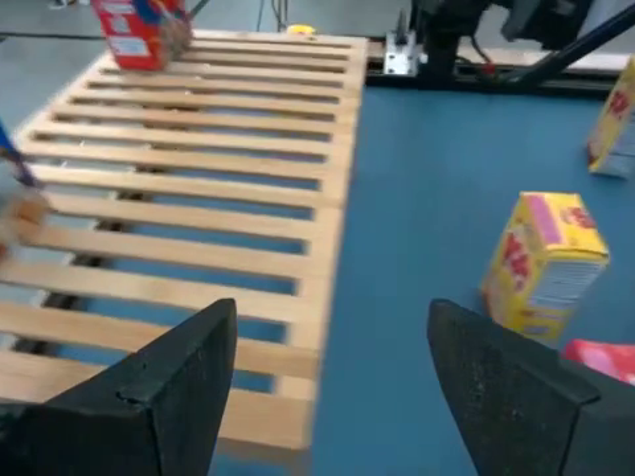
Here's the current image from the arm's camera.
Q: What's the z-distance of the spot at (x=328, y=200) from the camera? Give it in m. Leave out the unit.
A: 0.261
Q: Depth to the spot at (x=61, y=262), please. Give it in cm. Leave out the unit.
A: 23.1
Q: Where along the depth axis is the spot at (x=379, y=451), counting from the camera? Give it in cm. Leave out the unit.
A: 32.1
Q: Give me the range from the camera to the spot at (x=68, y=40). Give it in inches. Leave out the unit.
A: 116.3
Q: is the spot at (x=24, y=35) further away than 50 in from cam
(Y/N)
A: Y
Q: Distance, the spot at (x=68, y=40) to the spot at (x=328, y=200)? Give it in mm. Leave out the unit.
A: 3520
